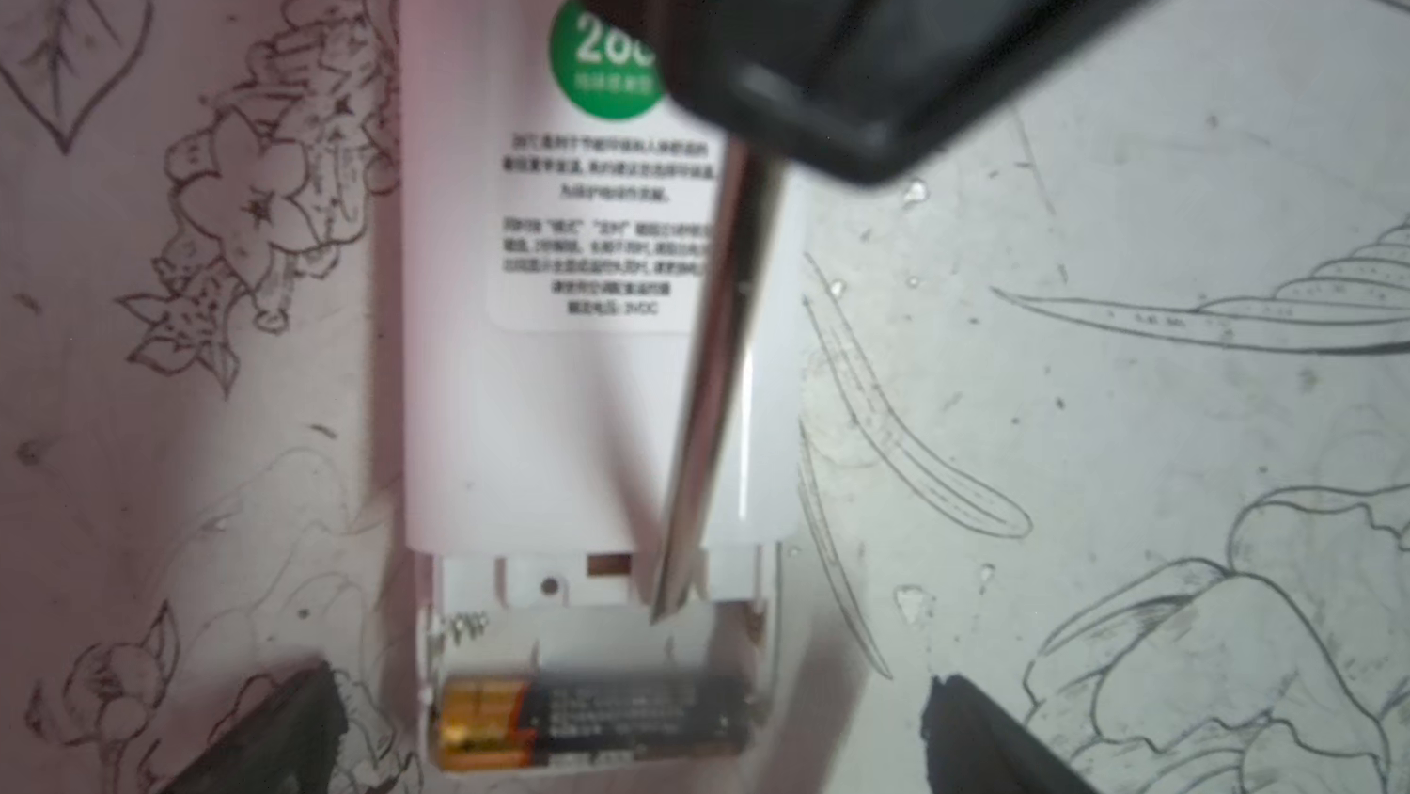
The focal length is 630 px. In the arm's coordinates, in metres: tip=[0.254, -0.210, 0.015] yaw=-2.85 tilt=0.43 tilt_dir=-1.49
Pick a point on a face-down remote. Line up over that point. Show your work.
Face-down remote: pixel (542, 405)
Spot straight below the gripper: (620, 718)
Error right in the picture ≈ -0.011 m
Error up in the picture ≈ 0.045 m
Picture right, in the arm's axes = (cos(yaw), sin(yaw)) = (cos(-2.85), sin(-2.85)) = (-0.958, -0.287)
Picture up, in the arm's axes = (-sin(yaw), cos(yaw)) = (0.287, -0.958)
Move = error right * picture right + error up * picture up = -0.011 * (-0.958, -0.287) + 0.045 * (0.287, -0.958) = (0.023, -0.040) m
Target = tip + move = (0.254, -0.210) + (0.023, -0.040) = (0.277, -0.250) m
Length of the move = sqrt(0.023^2 + (-0.040)^2) = 0.046 m
Lined up to begin with (within 0.02 m)? 0.046 >= 0.02, so no
